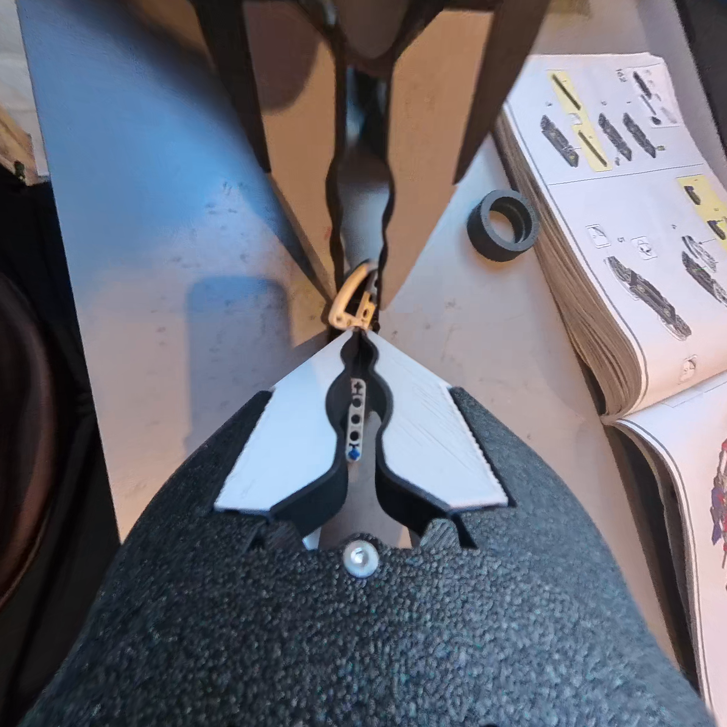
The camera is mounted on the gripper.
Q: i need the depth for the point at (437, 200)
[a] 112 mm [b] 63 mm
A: [a]
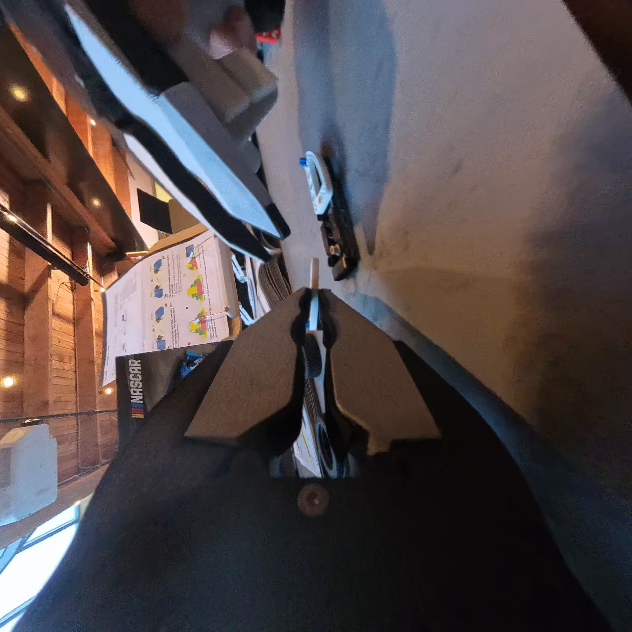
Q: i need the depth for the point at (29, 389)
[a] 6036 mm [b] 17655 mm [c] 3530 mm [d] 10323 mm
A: [c]
